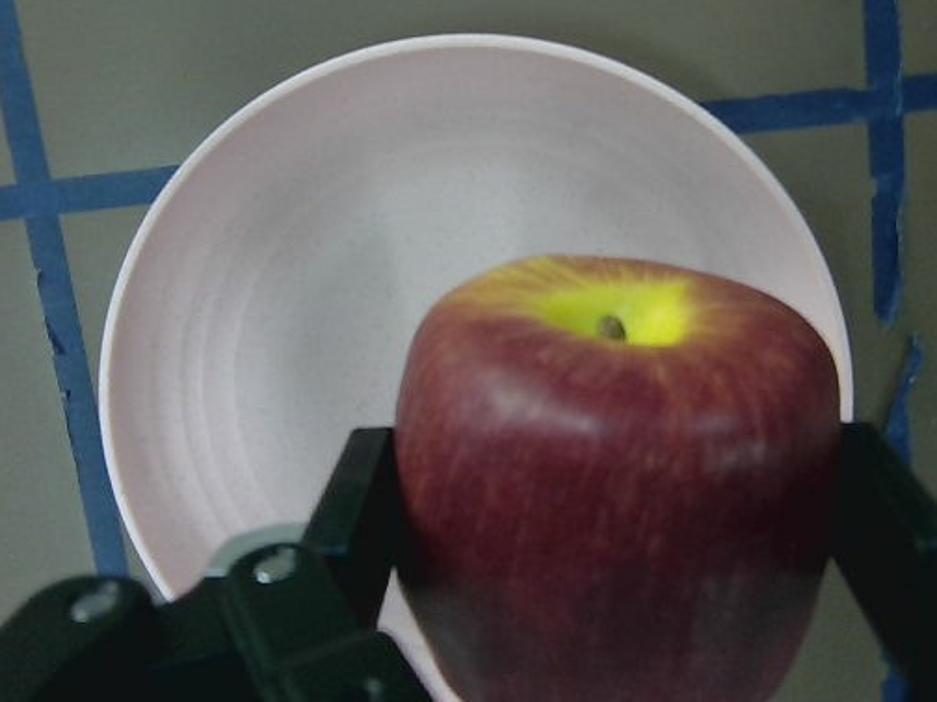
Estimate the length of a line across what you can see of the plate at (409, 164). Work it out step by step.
Real span ≈ 17.8 cm
Edge pixels: (101, 368), (779, 186)
Span in the image = √((779 − 101)² + (368 − 186)²) = 702 px
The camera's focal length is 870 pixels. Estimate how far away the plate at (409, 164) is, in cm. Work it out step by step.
Depth = focal length × real span / span in the image = 870 × 17.8 / 702 = 22.1 cm
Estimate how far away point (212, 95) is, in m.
0.240
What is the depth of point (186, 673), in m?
0.097
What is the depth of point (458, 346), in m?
0.129
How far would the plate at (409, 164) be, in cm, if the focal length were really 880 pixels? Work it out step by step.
Depth = focal length × real span / span in the image = 880 × 17.8 / 702 = 22.3 cm
